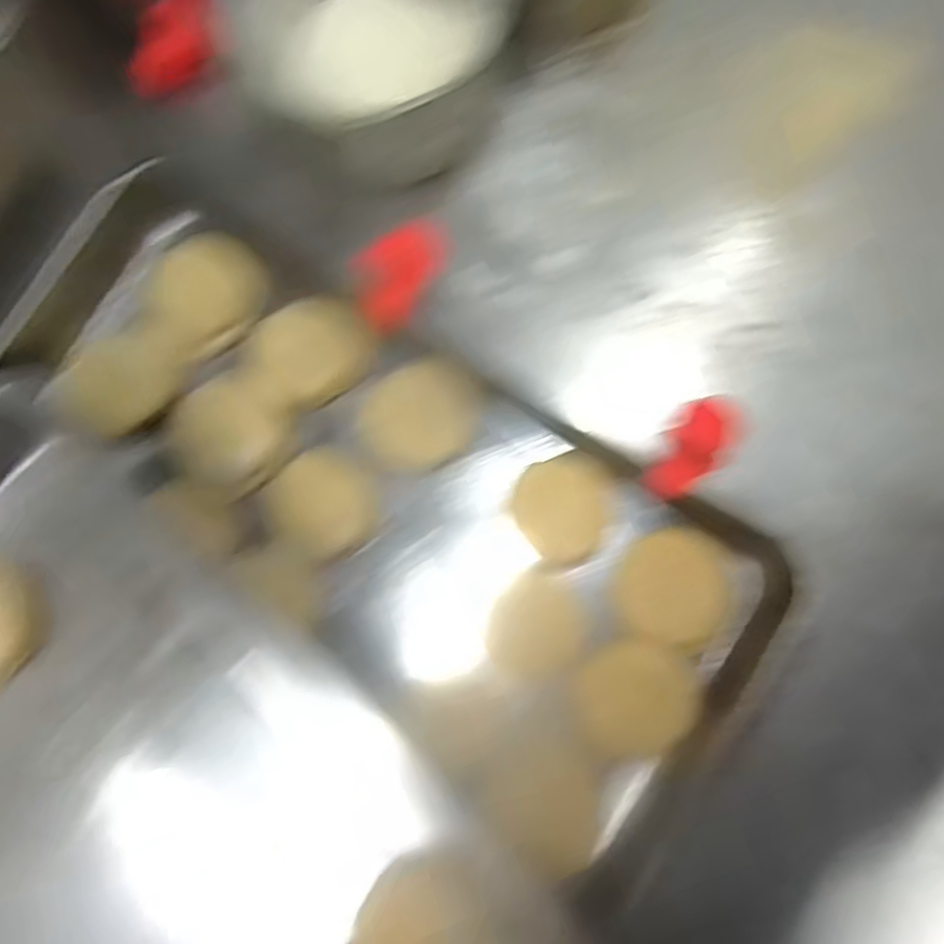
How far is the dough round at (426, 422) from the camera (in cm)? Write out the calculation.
Opposite edges: (356, 415), (481, 415)
Real size ≈ 7.6 cm
Apparent size = 481 - 356 = 125 px
Focal length ≈ 740 px
Distance from the camera = focal length · real size / apparent size = 740 · 7.6 / 125 = 45.0 cm
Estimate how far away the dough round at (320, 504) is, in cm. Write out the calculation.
Opposite edges: (263, 504), (379, 504)
Real size ≈ 6.8 cm
Apparent size = 379 - 263 = 116 px
Distance from the camera = focal length · real size / apparent size = 740 · 6.8 / 116 = 43.4 cm
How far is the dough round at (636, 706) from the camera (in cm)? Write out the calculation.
Opposite edges: (572, 698), (700, 698)
Real size ≈ 7.0 cm
Apparent size = 700 - 572 = 128 px
Distance from the camera = focal length · real size / apparent size = 740 · 7.0 / 128 = 40.5 cm
